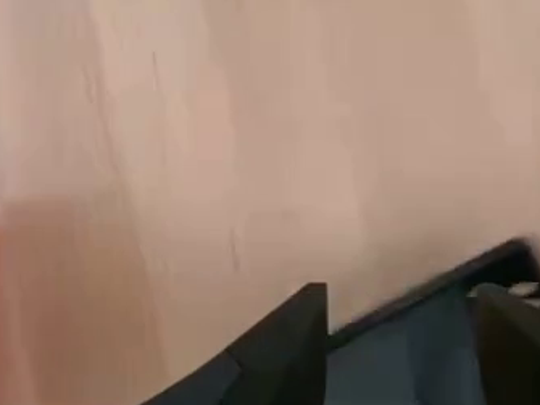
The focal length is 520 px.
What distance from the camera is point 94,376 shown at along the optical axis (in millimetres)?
185

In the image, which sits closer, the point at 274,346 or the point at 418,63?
the point at 274,346

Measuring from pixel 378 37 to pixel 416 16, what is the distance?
23 millimetres

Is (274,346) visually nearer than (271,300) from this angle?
Yes

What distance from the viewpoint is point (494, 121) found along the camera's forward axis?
0.719ft

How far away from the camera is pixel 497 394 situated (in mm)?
85

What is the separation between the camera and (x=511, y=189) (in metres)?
0.212

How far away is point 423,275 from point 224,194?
8.3cm

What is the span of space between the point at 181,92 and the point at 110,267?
0.236ft

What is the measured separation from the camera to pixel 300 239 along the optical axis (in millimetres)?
199

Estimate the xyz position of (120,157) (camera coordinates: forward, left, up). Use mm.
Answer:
(209, 55, 17)

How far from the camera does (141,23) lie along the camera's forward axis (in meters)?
0.222

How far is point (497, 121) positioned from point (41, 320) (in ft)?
0.643

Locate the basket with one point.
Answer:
(440, 341)

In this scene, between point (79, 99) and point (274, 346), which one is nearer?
point (274, 346)

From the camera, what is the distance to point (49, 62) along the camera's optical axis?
8.42 inches

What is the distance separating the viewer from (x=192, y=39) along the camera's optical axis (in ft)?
0.720

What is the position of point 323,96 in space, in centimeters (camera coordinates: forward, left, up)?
(21.9, -2.3, 4.4)
